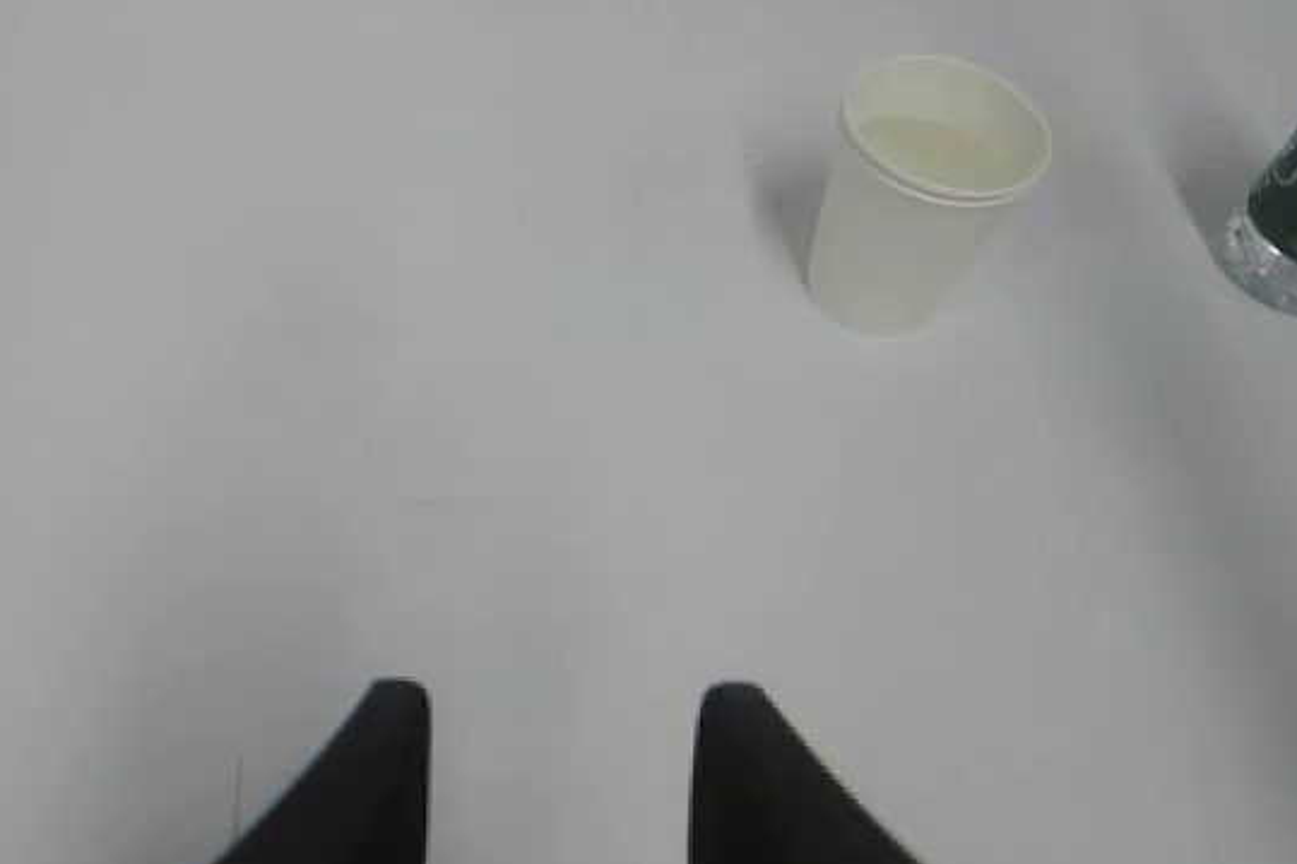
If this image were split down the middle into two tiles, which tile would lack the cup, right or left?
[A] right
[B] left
B

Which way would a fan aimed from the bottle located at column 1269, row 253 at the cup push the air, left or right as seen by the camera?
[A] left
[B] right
A

